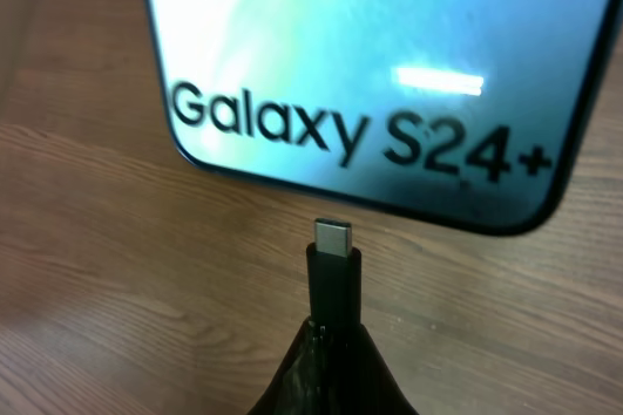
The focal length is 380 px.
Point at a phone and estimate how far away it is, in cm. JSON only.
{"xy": [395, 103], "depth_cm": 5.8}
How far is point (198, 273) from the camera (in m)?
0.453
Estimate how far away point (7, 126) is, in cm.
60.5
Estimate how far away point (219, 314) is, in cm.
43.8
